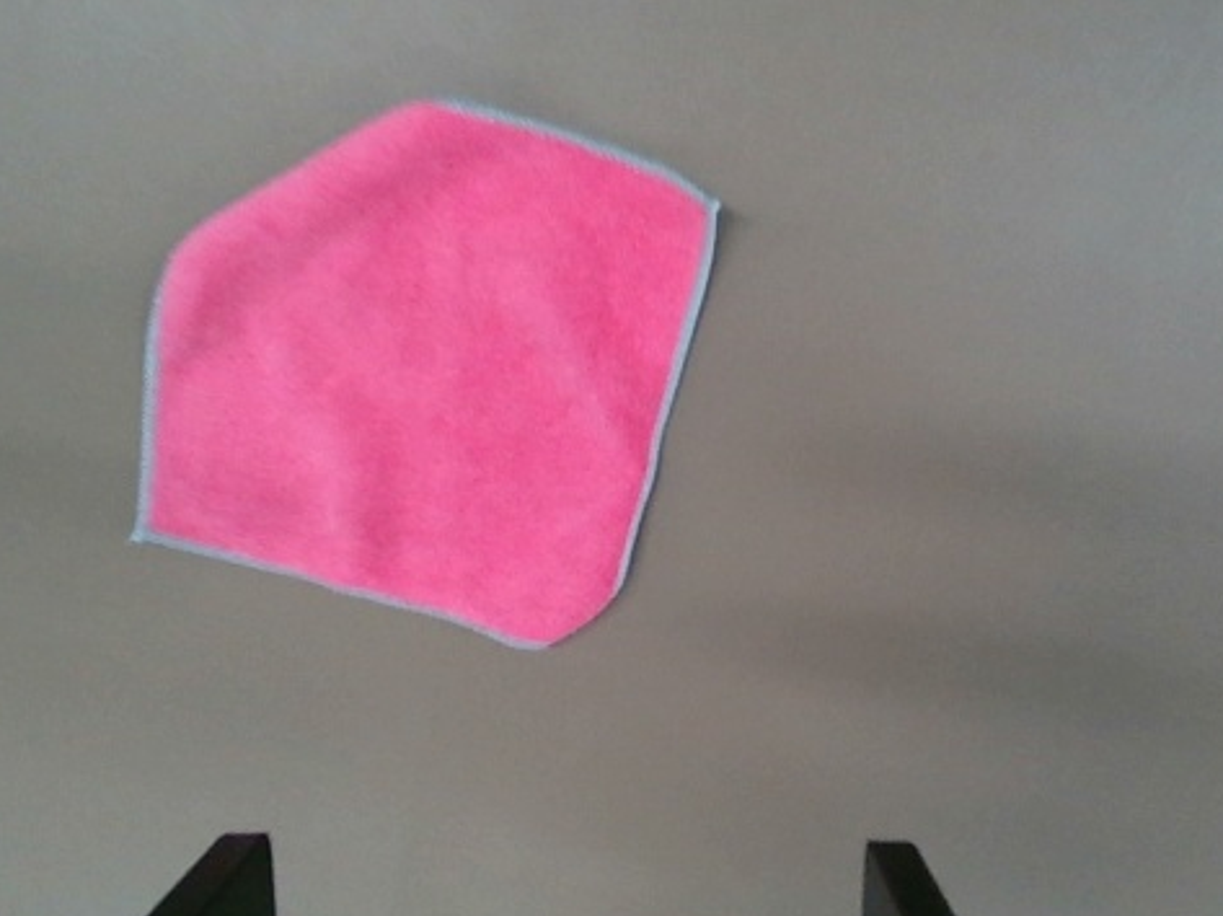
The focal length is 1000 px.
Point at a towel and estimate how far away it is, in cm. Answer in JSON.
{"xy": [417, 348], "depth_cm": 45.5}
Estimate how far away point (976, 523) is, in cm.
47.2
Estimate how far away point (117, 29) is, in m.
0.420
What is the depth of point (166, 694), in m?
0.516
